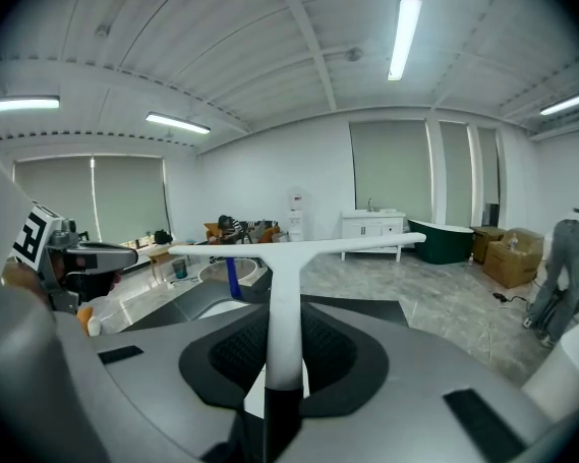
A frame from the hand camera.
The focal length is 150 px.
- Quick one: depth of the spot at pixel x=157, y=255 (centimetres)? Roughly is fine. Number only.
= 204
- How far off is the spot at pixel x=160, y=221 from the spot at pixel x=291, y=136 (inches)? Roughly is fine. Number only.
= 140
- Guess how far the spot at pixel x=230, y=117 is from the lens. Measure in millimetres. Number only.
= 2387
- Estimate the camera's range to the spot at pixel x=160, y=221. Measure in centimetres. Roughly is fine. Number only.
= 301
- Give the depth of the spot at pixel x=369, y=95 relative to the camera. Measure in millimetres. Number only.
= 1919
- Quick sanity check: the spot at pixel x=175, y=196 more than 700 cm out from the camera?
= no
